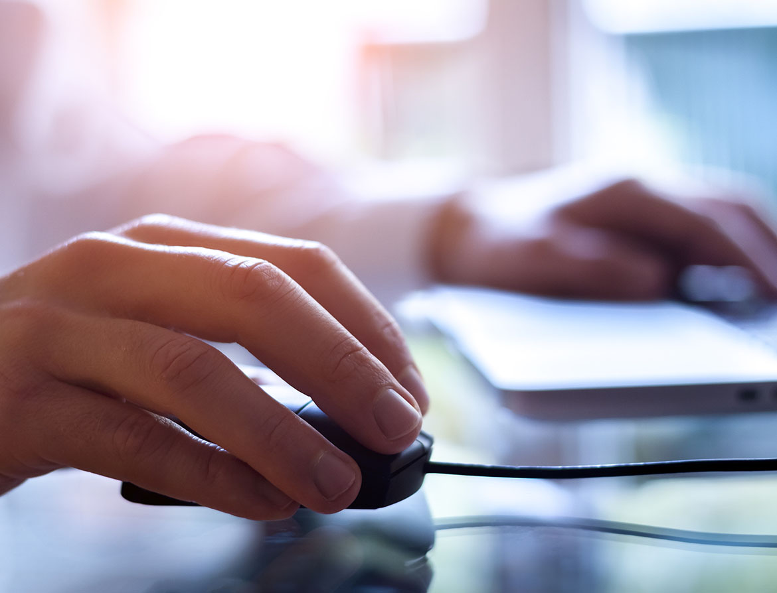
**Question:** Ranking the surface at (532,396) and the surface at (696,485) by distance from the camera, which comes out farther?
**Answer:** The surface at (532,396).

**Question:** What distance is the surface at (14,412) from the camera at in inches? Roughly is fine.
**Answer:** 15 inches.

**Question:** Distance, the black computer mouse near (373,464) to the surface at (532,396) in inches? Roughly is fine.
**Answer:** 5 inches.

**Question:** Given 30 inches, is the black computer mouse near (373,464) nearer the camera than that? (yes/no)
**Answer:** Yes.

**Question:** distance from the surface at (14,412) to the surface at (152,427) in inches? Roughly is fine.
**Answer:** 2 inches.

